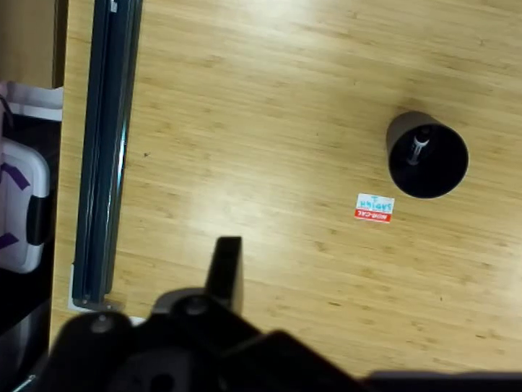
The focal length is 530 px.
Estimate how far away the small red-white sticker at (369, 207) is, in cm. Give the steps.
Actual span ≈ 5.3 cm
Edge pixels: (356, 205), (392, 211)
Span in pixels = √((392 - 356)² + (211 - 205)²) = 36 px
Depth = focal length · actual span / span in pixels = 530 · 5.3 / 36 = 78.0 cm
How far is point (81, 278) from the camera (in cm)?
79.7
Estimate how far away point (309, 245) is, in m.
0.79
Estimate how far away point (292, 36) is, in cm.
68.5
